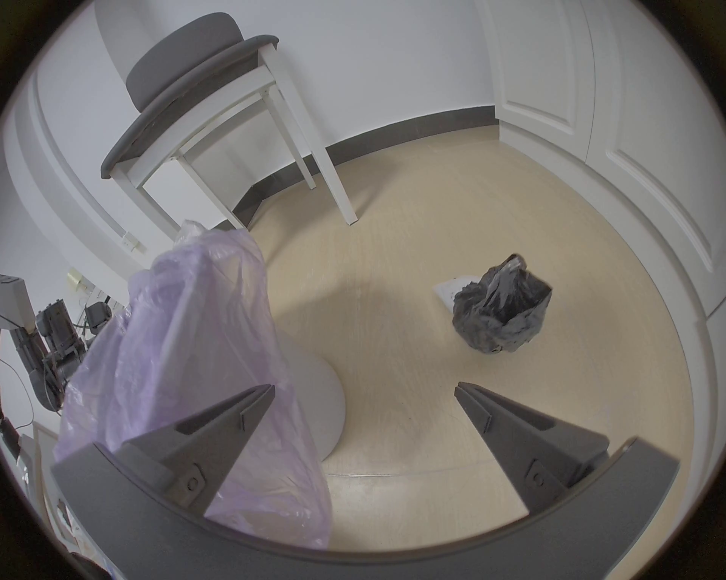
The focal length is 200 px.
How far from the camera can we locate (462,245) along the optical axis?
0.330 metres

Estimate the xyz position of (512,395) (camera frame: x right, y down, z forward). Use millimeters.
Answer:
(184, 128, 184)

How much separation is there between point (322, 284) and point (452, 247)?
261 millimetres

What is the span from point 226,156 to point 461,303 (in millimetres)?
1049

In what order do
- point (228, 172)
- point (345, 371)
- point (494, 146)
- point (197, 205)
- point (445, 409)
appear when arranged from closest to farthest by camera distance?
point (445, 409) → point (345, 371) → point (494, 146) → point (197, 205) → point (228, 172)

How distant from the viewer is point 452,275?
11.99 inches

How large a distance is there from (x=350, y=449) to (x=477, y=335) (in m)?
0.215

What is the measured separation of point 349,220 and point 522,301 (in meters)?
0.422

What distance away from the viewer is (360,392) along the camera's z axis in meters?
0.254

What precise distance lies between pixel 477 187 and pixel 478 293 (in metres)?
0.420

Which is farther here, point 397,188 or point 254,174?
point 254,174

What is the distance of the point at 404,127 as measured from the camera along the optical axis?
66.2cm

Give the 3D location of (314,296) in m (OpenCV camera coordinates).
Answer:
(-0.092, 0.011, 0.383)

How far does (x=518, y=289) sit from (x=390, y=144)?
86.7cm

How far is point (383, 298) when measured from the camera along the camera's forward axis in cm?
32.6

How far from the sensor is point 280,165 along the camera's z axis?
0.753 meters

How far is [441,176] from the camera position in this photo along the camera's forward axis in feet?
1.563

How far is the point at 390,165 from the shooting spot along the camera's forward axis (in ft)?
2.003

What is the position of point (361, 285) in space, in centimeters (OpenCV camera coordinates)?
(0.0, -0.9, 35.8)

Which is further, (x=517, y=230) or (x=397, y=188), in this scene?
(x=397, y=188)

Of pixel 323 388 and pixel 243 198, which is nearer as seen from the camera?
pixel 323 388

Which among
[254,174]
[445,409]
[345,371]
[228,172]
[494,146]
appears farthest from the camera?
[254,174]

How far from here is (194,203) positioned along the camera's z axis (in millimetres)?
565
